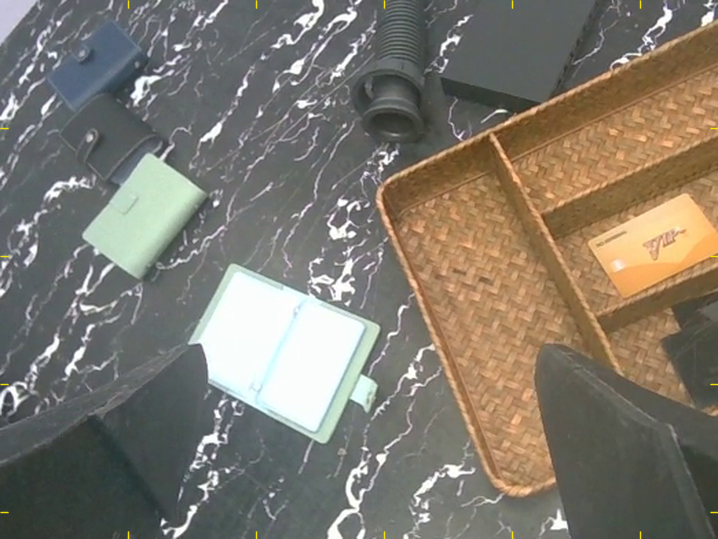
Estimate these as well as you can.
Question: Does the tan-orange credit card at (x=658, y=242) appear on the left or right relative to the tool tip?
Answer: right

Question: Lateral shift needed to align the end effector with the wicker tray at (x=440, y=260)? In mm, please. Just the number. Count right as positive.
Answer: +58

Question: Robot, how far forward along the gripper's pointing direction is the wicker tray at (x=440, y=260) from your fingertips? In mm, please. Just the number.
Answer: 250

